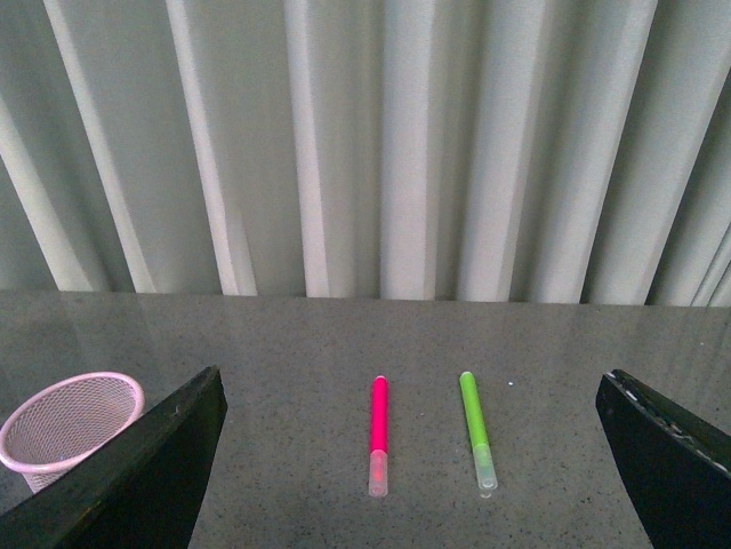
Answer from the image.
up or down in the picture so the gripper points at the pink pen down
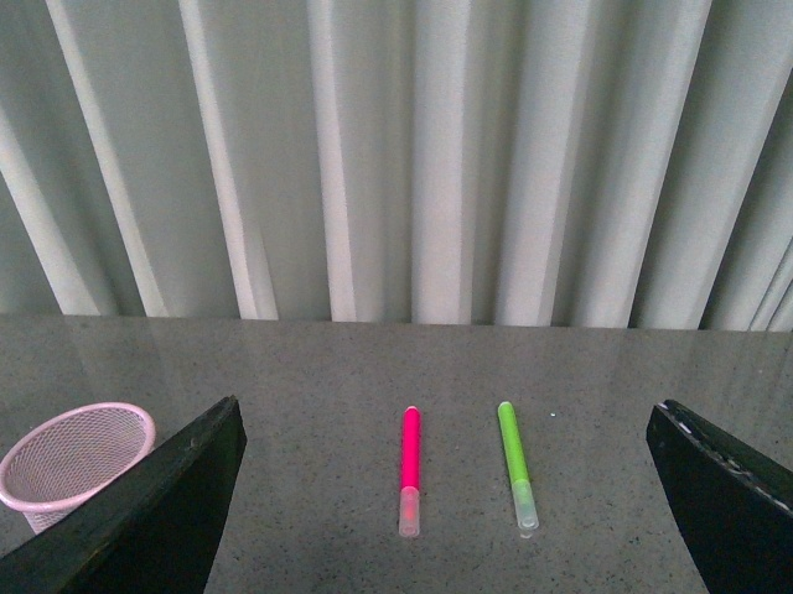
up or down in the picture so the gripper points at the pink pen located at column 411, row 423 down
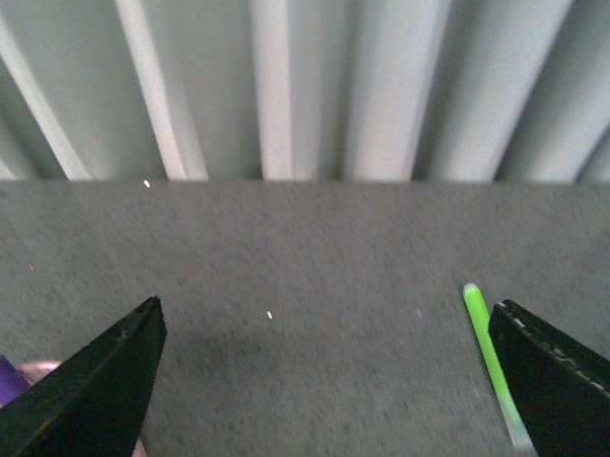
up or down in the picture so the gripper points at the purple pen down
